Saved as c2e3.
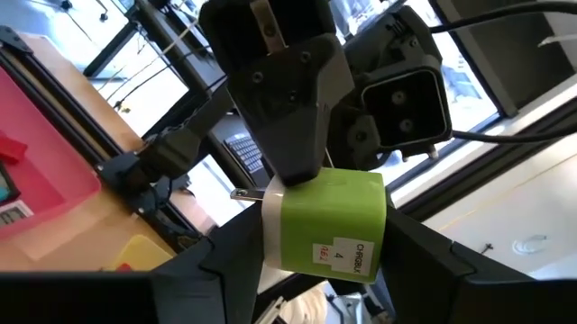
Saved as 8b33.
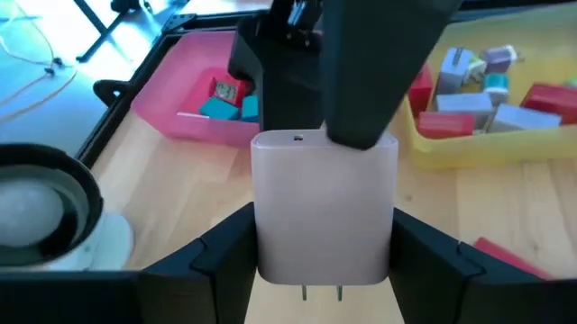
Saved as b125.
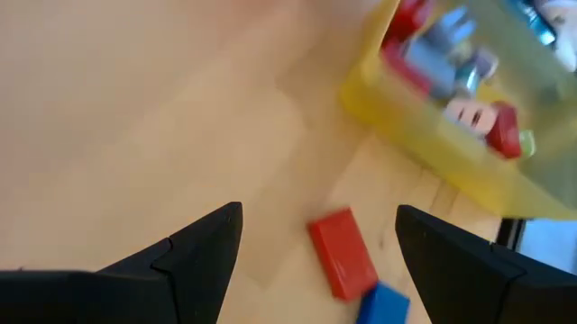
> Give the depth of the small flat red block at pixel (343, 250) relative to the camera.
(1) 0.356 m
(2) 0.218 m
2
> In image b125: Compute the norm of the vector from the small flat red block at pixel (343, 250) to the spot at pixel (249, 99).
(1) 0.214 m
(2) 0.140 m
2
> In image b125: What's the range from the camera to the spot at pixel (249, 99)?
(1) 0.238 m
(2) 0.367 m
1
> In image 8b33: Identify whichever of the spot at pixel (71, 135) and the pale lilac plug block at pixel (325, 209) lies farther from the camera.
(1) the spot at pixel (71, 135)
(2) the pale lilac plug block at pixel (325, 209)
1
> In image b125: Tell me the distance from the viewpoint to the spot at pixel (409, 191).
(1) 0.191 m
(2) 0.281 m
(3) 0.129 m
2
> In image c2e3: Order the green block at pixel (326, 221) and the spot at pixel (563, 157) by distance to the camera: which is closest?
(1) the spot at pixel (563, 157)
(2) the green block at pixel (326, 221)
2
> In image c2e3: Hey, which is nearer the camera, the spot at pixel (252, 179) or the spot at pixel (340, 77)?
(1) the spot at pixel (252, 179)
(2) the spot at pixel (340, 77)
2
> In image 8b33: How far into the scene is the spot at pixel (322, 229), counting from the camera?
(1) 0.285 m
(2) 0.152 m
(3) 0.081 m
3
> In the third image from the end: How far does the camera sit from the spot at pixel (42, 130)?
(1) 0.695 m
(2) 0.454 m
2
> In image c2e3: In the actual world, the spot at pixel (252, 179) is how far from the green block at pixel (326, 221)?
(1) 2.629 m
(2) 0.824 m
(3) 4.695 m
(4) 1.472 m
2
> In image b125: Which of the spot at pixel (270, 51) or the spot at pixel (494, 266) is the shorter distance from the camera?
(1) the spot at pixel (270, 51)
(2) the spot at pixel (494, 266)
2
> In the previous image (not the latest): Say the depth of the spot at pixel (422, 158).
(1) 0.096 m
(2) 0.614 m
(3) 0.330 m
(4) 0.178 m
3
